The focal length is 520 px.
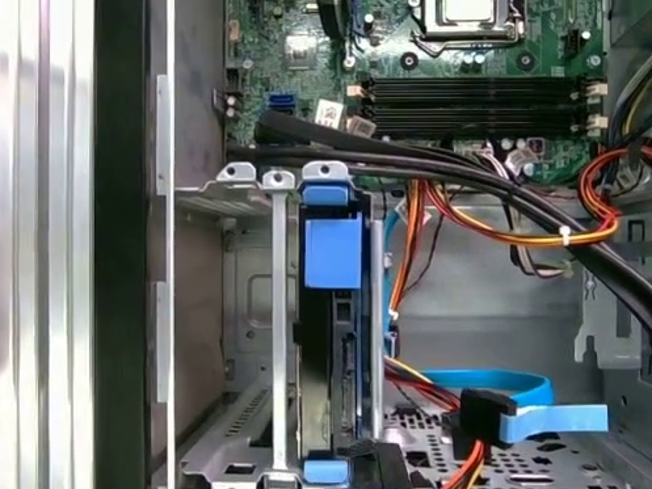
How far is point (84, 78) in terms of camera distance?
0.374m

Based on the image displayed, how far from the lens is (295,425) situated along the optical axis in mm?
206

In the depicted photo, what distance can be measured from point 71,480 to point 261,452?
0.221 metres

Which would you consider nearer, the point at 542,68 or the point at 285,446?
the point at 285,446

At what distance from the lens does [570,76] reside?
12.79 inches

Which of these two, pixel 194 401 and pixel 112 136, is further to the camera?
pixel 194 401

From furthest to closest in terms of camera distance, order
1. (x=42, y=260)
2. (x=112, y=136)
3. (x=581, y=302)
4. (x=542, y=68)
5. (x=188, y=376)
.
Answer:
(x=42, y=260), (x=542, y=68), (x=581, y=302), (x=188, y=376), (x=112, y=136)

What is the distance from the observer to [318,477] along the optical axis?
0.190 metres

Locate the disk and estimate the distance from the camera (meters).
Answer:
[331, 252], 0.197 meters

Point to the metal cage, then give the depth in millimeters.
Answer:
(234, 181), 201 millimeters

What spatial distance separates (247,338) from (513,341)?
7.05 inches

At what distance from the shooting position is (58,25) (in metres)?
0.376

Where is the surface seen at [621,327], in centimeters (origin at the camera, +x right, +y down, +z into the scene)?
(16.4, 4.6, 28.0)

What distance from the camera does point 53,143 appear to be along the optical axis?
1.228ft

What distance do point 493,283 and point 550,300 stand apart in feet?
0.130

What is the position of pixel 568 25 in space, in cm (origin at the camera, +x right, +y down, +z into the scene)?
(15.6, -14.1, 32.8)

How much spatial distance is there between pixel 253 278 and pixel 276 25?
0.167m

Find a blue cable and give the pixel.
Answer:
(522, 390)

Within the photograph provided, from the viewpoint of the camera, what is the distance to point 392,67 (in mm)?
335

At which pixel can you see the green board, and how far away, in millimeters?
(476, 67), 331 millimeters

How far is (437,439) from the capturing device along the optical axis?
0.288 metres
